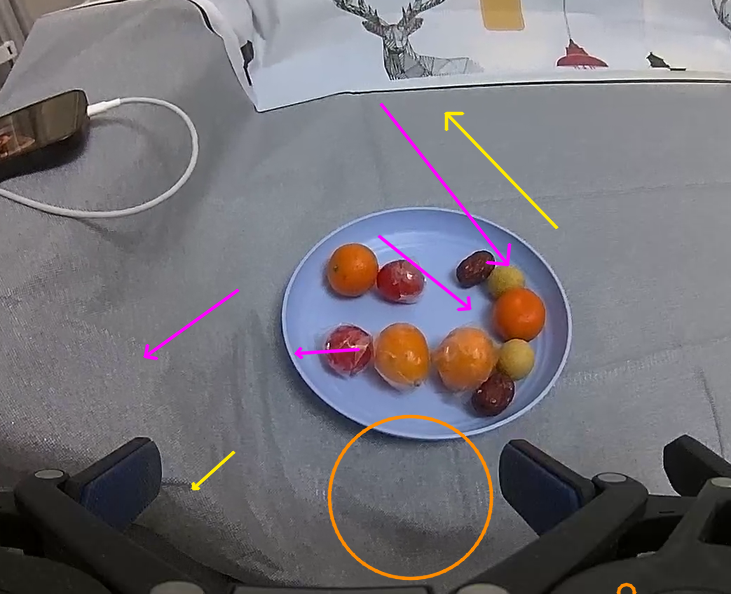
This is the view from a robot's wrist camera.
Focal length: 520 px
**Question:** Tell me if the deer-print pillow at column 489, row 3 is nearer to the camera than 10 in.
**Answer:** Nope.

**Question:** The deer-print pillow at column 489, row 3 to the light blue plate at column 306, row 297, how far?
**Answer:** 20.9 in.

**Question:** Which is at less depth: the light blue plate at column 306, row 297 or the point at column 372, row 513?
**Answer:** The point at column 372, row 513.

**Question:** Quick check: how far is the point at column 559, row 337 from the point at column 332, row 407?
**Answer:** 6.3 in.

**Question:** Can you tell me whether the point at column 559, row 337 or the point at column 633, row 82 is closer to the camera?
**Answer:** The point at column 559, row 337.

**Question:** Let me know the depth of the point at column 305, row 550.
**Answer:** 10.7 in.

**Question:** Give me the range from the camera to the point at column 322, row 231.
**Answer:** 17.3 in.

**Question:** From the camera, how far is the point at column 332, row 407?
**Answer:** 12.1 in.

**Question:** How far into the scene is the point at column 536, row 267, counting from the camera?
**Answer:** 14.8 in.

